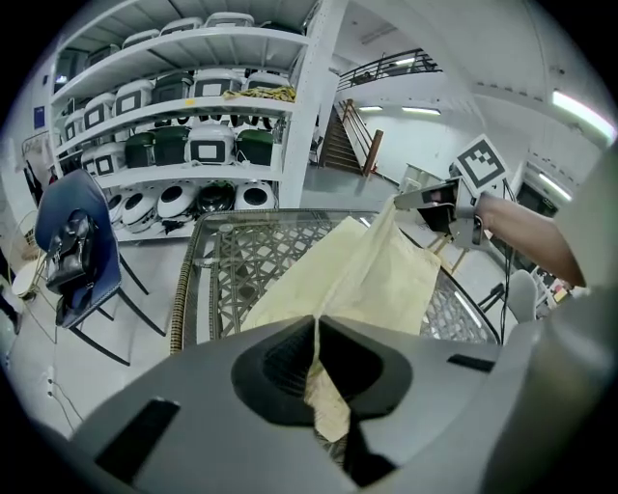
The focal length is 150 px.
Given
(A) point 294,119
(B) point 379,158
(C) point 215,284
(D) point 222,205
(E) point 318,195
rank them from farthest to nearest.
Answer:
1. (B) point 379,158
2. (E) point 318,195
3. (D) point 222,205
4. (A) point 294,119
5. (C) point 215,284

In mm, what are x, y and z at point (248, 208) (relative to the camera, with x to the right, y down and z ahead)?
(-464, -281, 1017)

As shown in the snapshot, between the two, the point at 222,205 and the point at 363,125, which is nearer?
the point at 222,205

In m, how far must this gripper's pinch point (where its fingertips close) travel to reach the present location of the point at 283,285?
0.118

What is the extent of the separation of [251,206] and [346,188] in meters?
1.821

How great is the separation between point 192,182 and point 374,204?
237.0 centimetres

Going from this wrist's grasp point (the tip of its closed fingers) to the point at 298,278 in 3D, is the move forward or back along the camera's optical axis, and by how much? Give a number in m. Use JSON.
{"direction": "forward", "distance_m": 0.119}

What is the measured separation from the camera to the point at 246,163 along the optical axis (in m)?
0.859

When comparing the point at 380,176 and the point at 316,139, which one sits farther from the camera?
the point at 380,176

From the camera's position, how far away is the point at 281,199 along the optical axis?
3.285 ft

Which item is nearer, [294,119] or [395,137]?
[294,119]

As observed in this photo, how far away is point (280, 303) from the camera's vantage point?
188mm

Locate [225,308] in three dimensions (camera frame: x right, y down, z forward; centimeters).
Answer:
(-12.4, 8.9, 18.4)

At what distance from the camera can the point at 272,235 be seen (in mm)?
330

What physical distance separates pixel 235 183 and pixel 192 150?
0.468 metres

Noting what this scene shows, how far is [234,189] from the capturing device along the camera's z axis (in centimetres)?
109.3

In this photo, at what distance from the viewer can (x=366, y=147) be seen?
3.570 meters

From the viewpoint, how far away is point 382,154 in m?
3.944

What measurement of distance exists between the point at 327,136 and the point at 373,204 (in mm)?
1956

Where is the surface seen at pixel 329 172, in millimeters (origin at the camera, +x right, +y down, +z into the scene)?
(414, -1665, 3031)

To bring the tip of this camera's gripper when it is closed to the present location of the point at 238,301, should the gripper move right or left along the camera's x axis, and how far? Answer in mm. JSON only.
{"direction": "left", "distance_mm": 117}

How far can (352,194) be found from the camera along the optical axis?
7.314 feet

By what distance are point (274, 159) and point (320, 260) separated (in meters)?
0.869

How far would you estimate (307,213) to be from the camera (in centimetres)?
43.0

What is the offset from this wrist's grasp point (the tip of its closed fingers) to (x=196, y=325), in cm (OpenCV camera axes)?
(-16.0, 5.2, 4.0)

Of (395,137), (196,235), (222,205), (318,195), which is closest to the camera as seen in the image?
(196,235)

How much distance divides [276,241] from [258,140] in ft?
2.958
